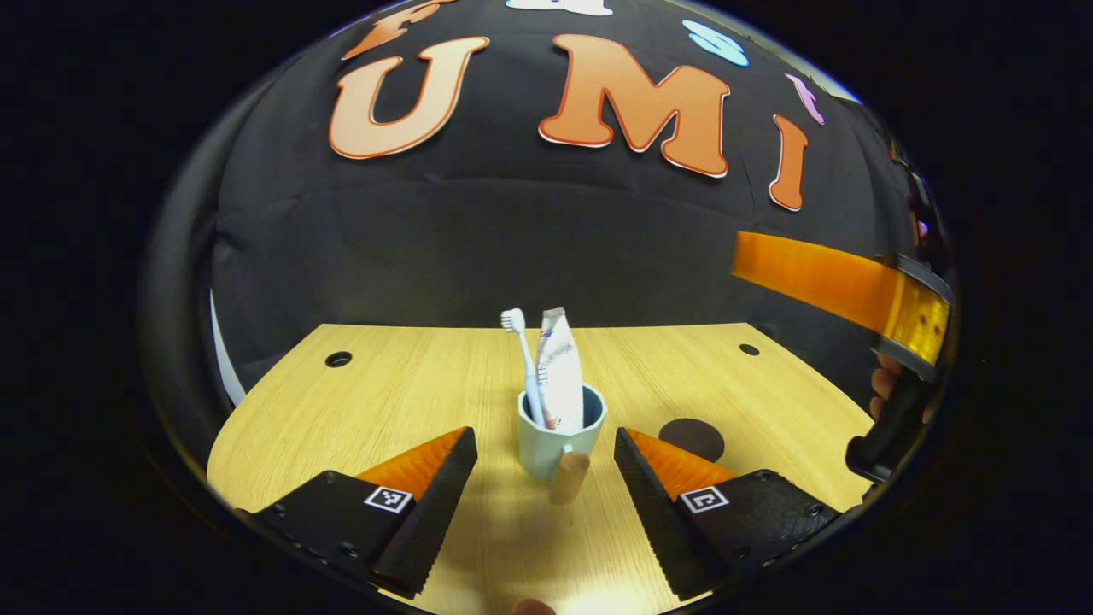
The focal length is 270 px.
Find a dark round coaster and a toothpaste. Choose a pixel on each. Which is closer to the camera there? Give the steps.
Dark round coaster: pixel (688, 434), depth ≈ 30.8 cm
Toothpaste: pixel (559, 364), depth ≈ 22.9 cm
Comparison: 22.9 < 30.8
Answer: toothpaste
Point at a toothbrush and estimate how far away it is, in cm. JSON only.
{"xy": [510, 317], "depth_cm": 22.7}
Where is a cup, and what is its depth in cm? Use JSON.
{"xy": [544, 445], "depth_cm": 22.3}
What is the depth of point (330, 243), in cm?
44.1
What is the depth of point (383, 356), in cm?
45.9
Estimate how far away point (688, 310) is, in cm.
66.6
